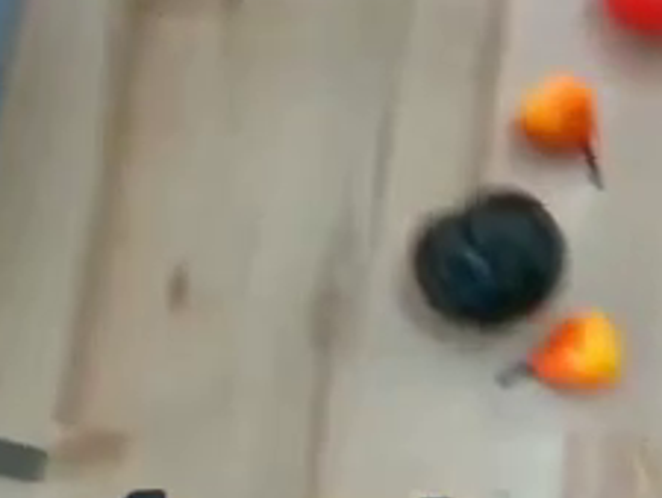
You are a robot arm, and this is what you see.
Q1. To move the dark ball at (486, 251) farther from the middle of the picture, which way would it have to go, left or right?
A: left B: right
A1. B

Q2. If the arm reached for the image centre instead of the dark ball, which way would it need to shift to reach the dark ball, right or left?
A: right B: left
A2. A

